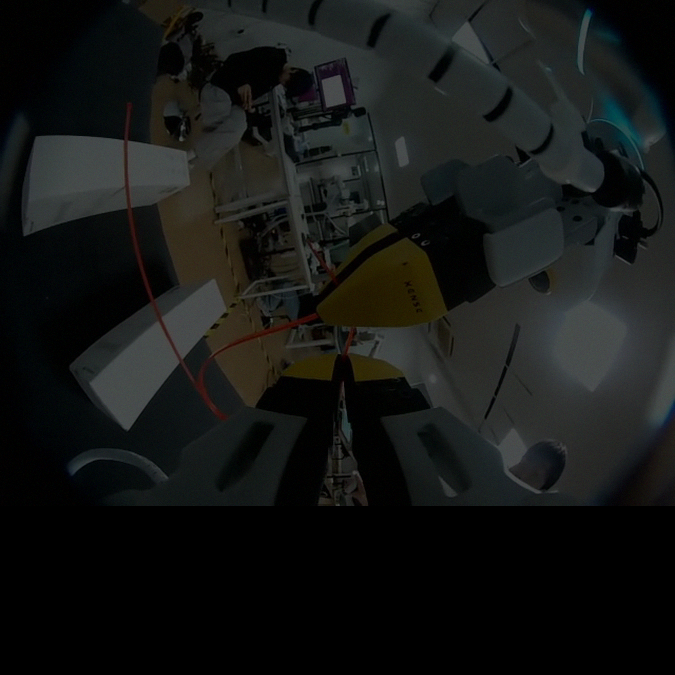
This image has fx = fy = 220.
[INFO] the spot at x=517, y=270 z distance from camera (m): 0.06
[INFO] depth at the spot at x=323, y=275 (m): 1.82
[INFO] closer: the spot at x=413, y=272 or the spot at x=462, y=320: spot at x=413, y=272
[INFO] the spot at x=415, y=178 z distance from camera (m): 4.06
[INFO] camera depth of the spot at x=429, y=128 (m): 2.85
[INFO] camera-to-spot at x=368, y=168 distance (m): 5.48
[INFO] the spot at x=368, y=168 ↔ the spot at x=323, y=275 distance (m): 4.49
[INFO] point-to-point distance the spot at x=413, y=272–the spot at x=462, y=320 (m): 3.50
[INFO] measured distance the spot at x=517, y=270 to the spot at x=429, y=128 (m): 3.67
